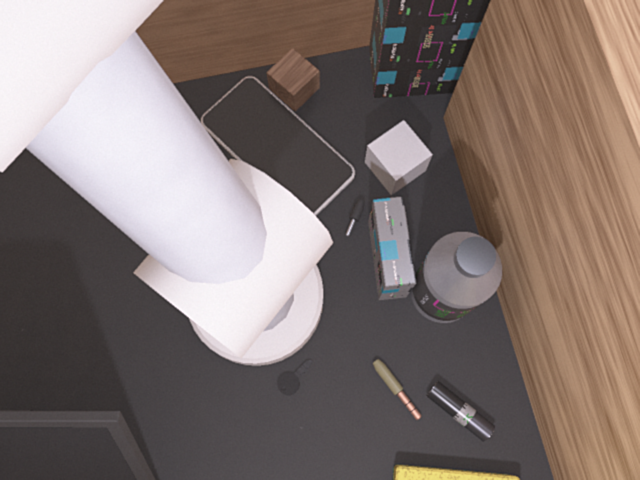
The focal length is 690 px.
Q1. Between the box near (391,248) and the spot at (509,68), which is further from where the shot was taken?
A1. box near (391,248)

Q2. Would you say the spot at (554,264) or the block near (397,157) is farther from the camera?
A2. block near (397,157)

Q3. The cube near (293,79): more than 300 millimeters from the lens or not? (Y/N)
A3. Y

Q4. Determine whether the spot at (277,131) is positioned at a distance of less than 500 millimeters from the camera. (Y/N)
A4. N

